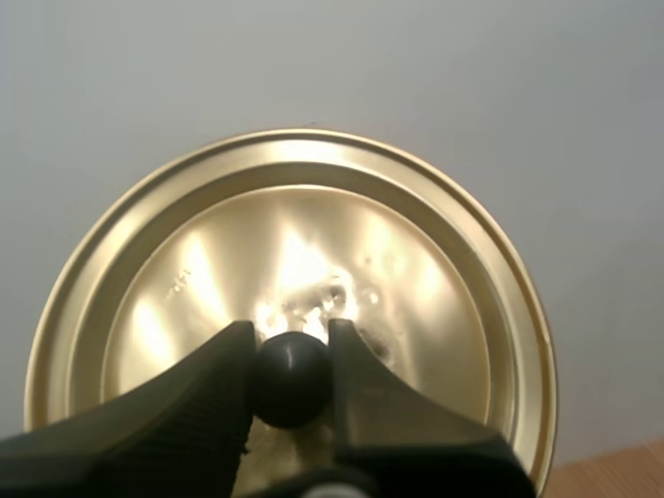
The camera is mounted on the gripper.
quick q: the spot at pixel (x=601, y=304) farther from cam than the spot at pixel (x=480, y=168)? Yes or no?
Answer:
Yes
how far away is the spot at pixel (x=170, y=60) from the camera in this shot
Measure in mm. Use a full sentence.
Answer:
The distance between the lens and the spot at pixel (x=170, y=60) is 270 millimeters.
Give me the range from the camera to the spot at pixel (x=1, y=242). Measure in mm. Use a full sentence.
Answer:
From the viewpoint of this photo, the spot at pixel (x=1, y=242) is 320 millimeters away.
The spot at pixel (x=371, y=88) — depth, in mm? Use a full sentence.
Answer:
The distance from the camera to the spot at pixel (x=371, y=88) is 272 millimeters.
Does the gap between the lens and the spot at pixel (x=550, y=111) exceed 180 millimeters? Yes or no?
Answer:
Yes
What's the distance to the spot at pixel (x=25, y=26) from the camera position, in mm? Use a full sentence.
Answer:
Looking through the camera, the spot at pixel (x=25, y=26) is about 260 millimeters away.
Please compute the straight-line distance between the spot at pixel (x=25, y=26) and the spot at pixel (x=170, y=60). Measure in mm. Use a full sentence.
Answer:
The distance from the spot at pixel (x=25, y=26) to the spot at pixel (x=170, y=60) is 92 millimeters.
What's the distance between the spot at pixel (x=371, y=88) and the spot at pixel (x=480, y=168), in mm? Use a full sentence.
Answer:
Measured point to point, the spot at pixel (x=371, y=88) and the spot at pixel (x=480, y=168) are 103 millimeters apart.
